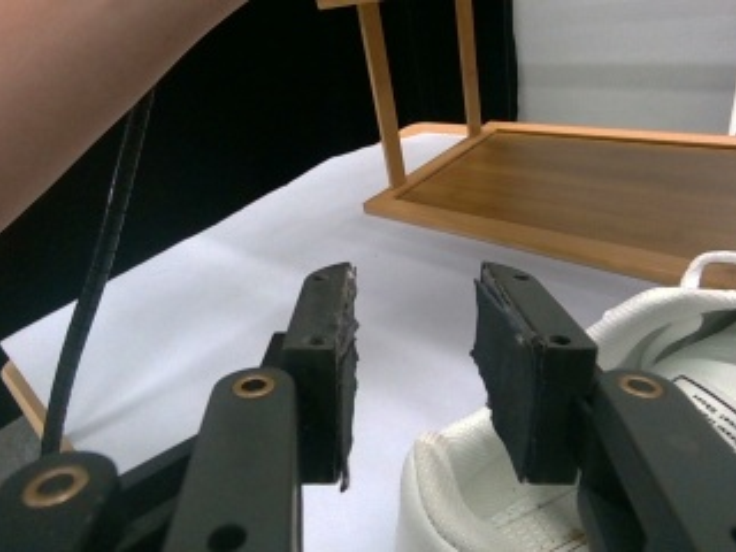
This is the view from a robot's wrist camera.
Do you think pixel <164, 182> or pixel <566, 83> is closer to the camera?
pixel <164, 182>
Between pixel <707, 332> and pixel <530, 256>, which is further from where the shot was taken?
pixel <530, 256>
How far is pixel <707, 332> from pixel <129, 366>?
34.9 cm
